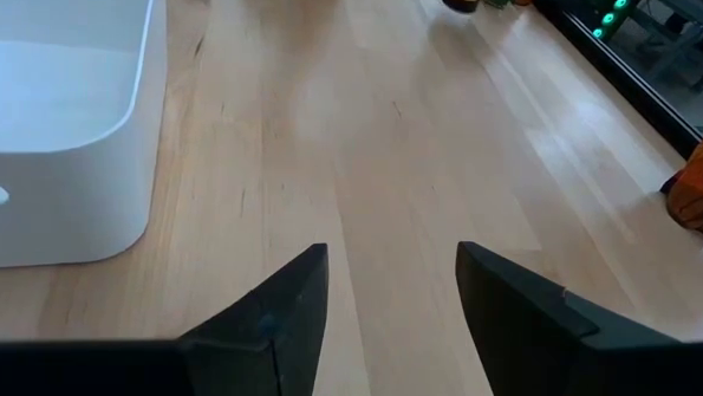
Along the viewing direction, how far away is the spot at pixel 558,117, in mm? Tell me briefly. The spot at pixel 558,117 lies at roughly 389 mm from the camera.
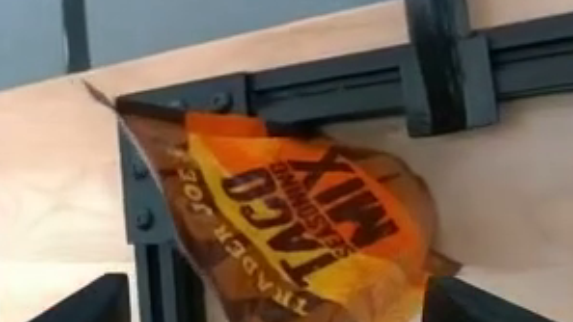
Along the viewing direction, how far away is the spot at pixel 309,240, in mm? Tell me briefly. The spot at pixel 309,240 lies at roughly 154 mm from the camera.
